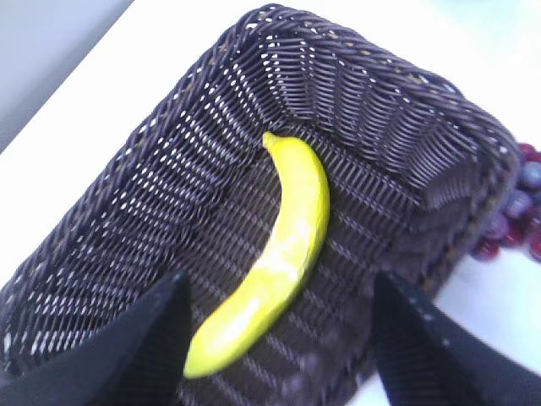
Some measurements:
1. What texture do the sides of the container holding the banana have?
A woven, wicker-like texture
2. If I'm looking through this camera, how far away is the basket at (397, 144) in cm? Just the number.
27.7
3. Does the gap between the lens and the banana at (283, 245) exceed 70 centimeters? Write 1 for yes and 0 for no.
0
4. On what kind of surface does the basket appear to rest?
A plain white surface
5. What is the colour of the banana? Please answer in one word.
Yellow
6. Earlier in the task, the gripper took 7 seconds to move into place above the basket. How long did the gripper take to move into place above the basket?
The gripper took 7 seconds to move into place above the basket.
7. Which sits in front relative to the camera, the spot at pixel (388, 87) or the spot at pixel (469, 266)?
spot at pixel (388, 87)
